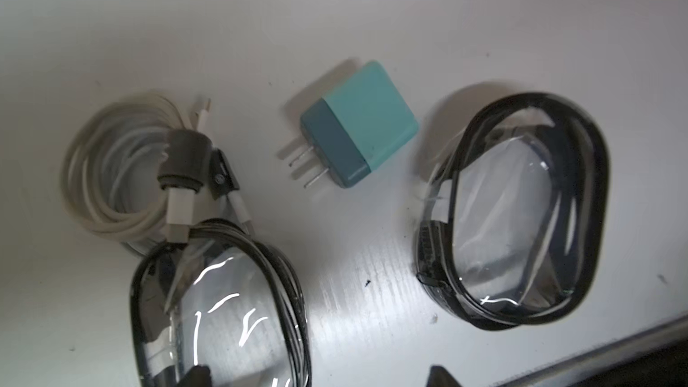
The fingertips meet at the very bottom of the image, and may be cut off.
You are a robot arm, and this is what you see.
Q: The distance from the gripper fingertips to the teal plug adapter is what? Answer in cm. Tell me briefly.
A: Around 10.1 cm, I'd say.
